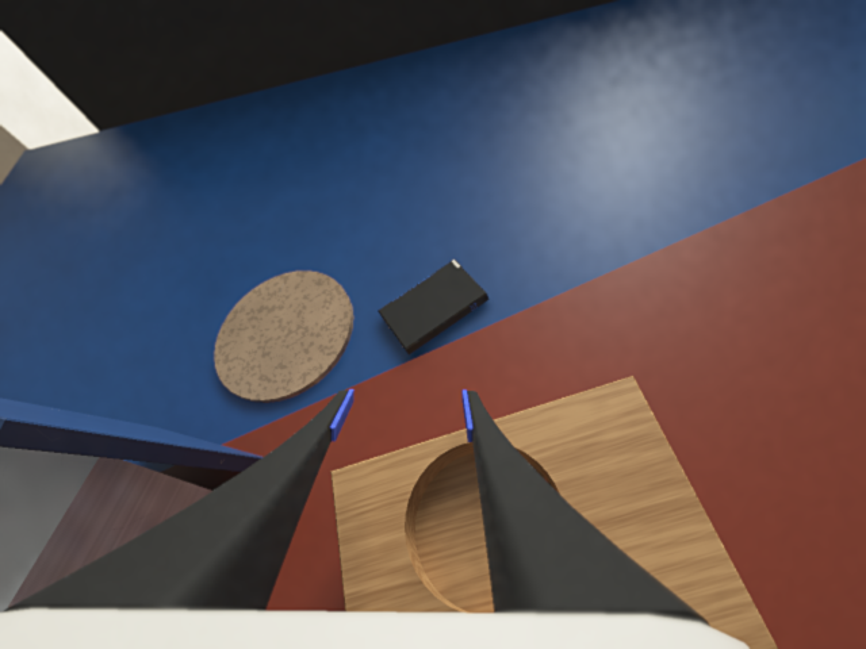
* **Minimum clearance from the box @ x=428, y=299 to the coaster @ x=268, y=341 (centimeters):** 1.7 cm
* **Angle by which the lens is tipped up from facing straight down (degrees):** 34°
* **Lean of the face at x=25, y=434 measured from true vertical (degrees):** 0°
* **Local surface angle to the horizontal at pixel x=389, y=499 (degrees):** 0°
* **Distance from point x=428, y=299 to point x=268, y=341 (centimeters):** 9.7 cm
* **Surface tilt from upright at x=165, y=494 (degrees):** 0°
